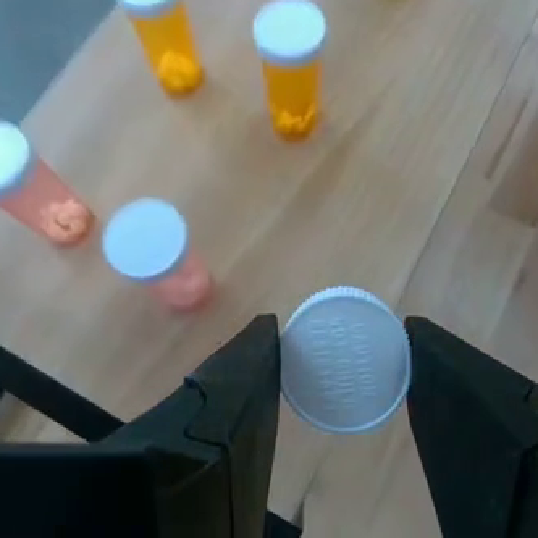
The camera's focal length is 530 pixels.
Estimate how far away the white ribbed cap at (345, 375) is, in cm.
9.7
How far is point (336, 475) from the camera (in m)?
0.33
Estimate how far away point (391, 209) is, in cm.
22.9
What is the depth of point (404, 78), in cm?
25.0
